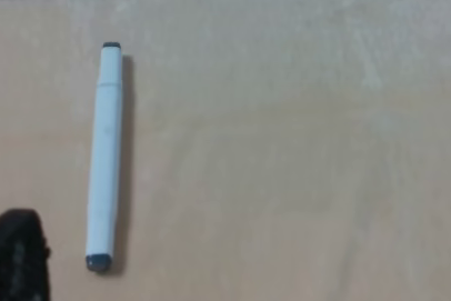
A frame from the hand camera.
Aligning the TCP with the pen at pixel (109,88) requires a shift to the left.
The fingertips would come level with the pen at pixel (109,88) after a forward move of 11.3 in.
